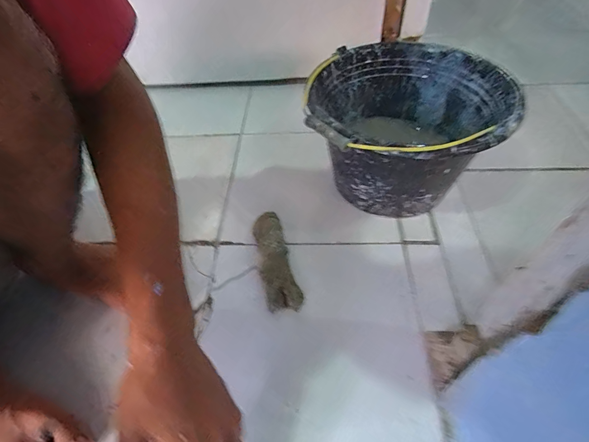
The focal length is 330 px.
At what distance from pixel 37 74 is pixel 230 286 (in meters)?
0.35

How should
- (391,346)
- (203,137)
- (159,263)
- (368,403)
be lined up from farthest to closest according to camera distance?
1. (203,137)
2. (391,346)
3. (368,403)
4. (159,263)

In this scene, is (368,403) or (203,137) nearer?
(368,403)

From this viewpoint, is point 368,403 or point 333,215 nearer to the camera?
point 368,403

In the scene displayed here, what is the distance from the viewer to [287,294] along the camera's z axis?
456 millimetres

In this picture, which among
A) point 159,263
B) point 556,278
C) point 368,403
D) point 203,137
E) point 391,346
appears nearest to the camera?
point 556,278

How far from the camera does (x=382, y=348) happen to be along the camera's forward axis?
16.69 inches

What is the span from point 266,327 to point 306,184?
0.910ft

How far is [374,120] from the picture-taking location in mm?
612

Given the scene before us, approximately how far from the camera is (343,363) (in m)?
0.42

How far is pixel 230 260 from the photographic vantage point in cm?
52.3

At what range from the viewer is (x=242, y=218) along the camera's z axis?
575mm

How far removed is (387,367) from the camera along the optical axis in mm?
408

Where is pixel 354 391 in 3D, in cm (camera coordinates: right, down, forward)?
(7.3, 20.5, 39.4)

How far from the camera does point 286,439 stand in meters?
0.37

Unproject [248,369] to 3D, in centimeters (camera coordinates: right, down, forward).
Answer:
(-5.9, 19.0, 41.8)

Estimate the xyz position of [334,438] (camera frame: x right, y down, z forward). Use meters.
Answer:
(0.045, 0.243, 0.366)

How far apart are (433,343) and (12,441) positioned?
490 mm

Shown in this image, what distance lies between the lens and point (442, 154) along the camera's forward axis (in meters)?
0.39

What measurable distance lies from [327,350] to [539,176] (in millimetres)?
526

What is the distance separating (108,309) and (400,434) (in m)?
0.41

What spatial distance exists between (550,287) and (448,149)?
0.20 meters

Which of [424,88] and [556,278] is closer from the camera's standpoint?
[556,278]
